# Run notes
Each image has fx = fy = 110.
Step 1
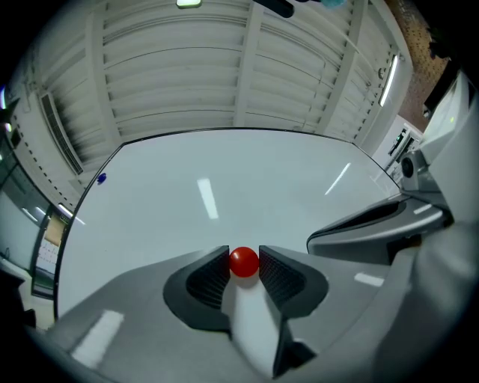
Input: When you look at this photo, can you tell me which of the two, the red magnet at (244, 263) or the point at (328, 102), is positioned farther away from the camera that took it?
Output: The point at (328, 102).
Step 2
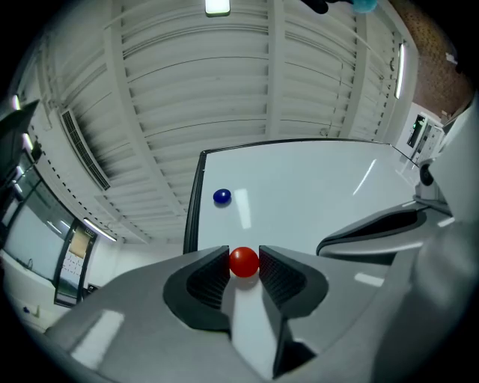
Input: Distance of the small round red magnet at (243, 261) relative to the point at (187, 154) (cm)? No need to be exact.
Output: approx 162 centimeters
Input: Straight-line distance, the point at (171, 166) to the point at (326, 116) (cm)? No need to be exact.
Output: About 248 centimeters, straight-line.
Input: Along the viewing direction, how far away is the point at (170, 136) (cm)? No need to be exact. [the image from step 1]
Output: About 29 centimeters.
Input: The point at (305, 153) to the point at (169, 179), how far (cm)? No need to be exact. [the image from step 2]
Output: Close to 191 centimeters.
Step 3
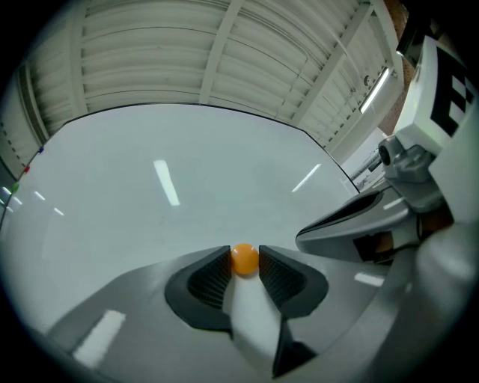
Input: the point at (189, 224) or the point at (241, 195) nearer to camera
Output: The point at (189, 224) sits closer.
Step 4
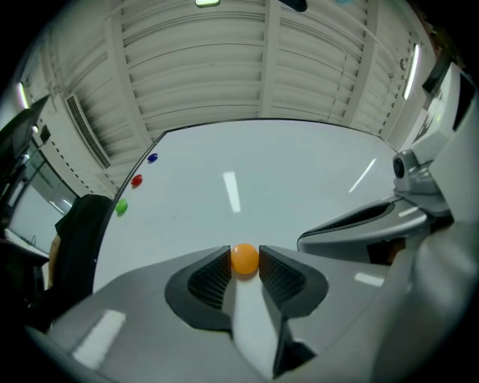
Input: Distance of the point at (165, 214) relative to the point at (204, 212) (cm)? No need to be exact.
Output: The distance is about 6 centimeters.
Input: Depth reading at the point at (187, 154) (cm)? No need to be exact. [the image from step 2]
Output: It's about 142 centimeters away.
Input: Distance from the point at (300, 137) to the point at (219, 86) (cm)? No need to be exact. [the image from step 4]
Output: Straight line: 138 centimeters.
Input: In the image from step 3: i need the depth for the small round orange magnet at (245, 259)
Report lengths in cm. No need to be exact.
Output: Looks like 11 centimeters.
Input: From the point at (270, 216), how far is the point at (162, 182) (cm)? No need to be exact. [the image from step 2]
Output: Roughly 189 centimeters in a straight line.
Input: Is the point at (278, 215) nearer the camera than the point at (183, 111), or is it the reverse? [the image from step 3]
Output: Looks like the point at (278, 215).
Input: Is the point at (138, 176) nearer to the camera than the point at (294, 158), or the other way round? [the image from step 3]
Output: The point at (138, 176), I think.
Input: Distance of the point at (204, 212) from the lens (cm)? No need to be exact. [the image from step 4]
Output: I'd say 14 centimeters.
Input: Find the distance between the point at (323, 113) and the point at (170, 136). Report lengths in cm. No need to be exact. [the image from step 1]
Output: ~230 centimeters
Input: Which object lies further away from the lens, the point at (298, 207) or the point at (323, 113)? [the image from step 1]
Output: It would be the point at (323, 113).
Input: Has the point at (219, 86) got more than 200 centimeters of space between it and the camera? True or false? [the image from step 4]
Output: False.
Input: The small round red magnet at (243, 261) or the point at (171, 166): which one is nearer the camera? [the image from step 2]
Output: The small round red magnet at (243, 261) is nearer.
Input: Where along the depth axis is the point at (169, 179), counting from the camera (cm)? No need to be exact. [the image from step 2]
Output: Roughly 164 centimeters.
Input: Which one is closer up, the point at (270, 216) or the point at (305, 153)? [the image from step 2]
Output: It looks like the point at (270, 216) is nearer.
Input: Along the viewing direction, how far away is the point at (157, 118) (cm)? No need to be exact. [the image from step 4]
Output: 116 centimeters.
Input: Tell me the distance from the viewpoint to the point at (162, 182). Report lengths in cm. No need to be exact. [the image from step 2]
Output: The point at (162, 182) sits about 154 centimeters away.
